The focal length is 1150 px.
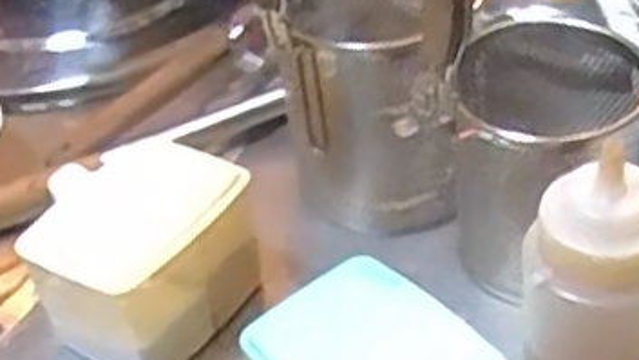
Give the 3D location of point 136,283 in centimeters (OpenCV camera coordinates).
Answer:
(-9.7, 5.5, 62.7)

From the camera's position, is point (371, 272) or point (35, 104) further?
point (35, 104)

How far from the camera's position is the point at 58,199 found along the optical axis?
26.54 inches

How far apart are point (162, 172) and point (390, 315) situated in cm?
18.6

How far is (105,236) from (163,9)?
44.0 cm

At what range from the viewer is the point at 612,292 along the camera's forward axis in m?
0.423

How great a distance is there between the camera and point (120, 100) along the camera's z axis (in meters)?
0.887

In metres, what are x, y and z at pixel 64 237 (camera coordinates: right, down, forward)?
(-0.140, 0.032, 0.652)

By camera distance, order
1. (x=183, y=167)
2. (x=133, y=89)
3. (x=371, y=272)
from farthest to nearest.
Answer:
(x=133, y=89) > (x=183, y=167) > (x=371, y=272)

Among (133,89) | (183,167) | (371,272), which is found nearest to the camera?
(371,272)

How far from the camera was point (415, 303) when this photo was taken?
58.5 centimetres

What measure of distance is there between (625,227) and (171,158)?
0.349 metres

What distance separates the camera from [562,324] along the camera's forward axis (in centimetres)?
43.7

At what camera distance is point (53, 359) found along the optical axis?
70.3cm

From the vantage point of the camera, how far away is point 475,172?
0.746 meters

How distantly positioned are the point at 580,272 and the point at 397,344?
156 mm

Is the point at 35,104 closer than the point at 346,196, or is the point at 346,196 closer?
the point at 346,196

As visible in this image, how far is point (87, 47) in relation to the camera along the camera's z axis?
1012 mm

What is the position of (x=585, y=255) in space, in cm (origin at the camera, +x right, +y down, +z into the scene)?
(9.8, 2.8, 41.8)

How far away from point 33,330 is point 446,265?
0.254 meters

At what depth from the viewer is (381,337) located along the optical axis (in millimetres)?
566

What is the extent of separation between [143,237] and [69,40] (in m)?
0.412
